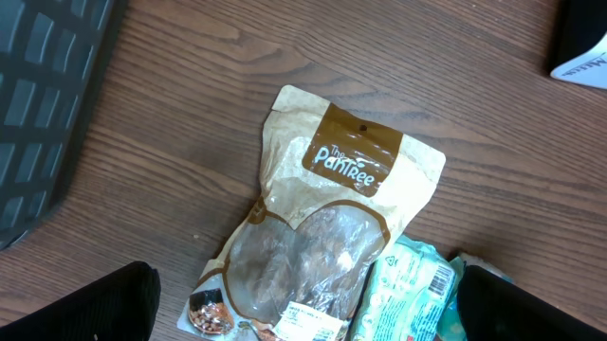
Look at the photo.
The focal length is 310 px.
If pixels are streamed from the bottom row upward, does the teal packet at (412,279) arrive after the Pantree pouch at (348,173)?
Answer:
no
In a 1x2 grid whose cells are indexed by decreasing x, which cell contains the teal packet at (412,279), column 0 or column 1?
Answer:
column 0
